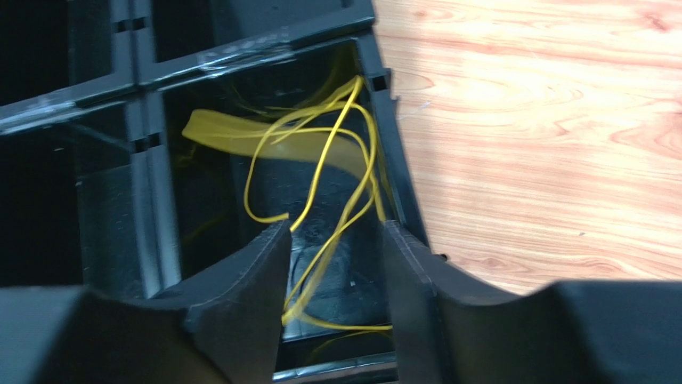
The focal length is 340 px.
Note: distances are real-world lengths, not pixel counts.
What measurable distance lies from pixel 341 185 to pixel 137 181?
0.119m

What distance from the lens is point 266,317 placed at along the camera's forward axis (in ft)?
0.337

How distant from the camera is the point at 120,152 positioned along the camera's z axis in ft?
0.788

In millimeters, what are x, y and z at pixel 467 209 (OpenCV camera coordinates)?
(84, 12, 219)

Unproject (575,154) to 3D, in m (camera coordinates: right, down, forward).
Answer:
(0.151, -0.023, 0.216)

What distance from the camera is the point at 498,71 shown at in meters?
0.231

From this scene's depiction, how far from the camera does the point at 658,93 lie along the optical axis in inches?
8.44

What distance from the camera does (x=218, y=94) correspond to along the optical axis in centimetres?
19.3

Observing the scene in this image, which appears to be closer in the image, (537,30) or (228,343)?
(228,343)

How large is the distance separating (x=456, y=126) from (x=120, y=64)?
0.657 ft

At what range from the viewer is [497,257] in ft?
0.697

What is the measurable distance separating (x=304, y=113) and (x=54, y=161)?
0.574 feet

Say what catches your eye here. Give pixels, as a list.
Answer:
- yellow cable (320, 160)

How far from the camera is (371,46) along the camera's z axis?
0.539 feet

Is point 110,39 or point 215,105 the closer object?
point 215,105

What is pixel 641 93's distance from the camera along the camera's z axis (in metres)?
0.216

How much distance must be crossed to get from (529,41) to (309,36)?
0.161 metres

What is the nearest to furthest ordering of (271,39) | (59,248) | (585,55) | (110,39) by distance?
(271,39) → (585,55) → (59,248) → (110,39)
